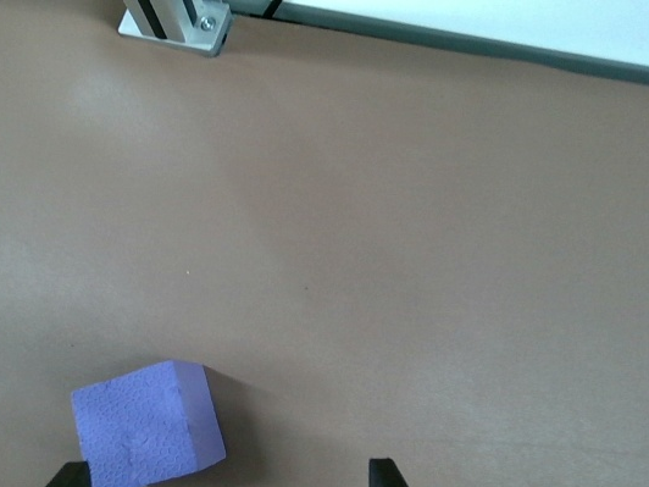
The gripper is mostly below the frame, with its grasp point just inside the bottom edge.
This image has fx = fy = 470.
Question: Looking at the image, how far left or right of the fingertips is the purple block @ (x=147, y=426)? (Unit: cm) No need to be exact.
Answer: I'd say 5 cm to the left.

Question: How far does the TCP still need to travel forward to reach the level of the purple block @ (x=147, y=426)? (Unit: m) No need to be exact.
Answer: Roughly 0.07 m.

